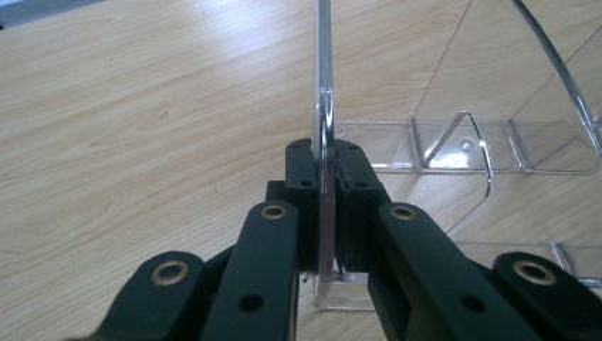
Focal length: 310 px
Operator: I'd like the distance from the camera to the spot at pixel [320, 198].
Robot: 8.8 centimeters
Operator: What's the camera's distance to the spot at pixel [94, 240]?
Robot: 21.0 centimeters
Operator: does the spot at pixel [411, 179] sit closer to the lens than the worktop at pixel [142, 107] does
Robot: yes
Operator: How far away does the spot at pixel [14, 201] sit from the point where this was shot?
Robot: 22.7 centimeters
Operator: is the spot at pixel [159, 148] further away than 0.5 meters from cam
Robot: no
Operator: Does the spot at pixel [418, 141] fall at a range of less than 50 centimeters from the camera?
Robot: yes
